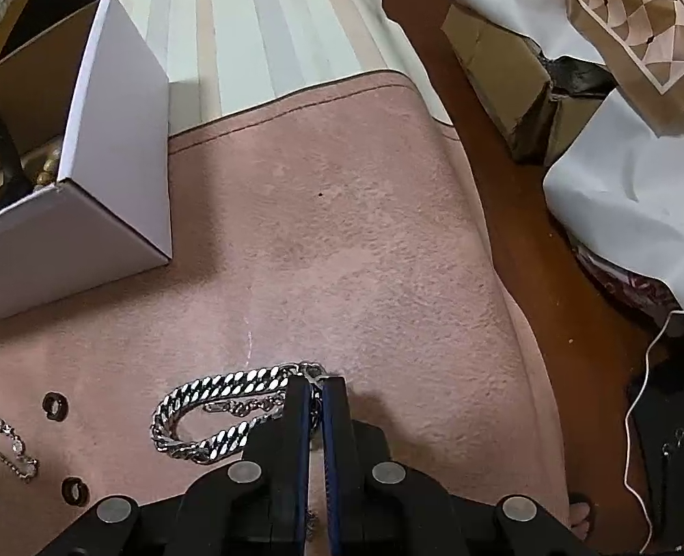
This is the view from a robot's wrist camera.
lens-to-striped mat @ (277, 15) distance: 21 cm.
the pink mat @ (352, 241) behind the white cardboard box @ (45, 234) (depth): 4 cm.
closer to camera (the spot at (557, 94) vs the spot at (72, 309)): The spot at (72, 309).
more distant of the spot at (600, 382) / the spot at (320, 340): The spot at (600, 382).
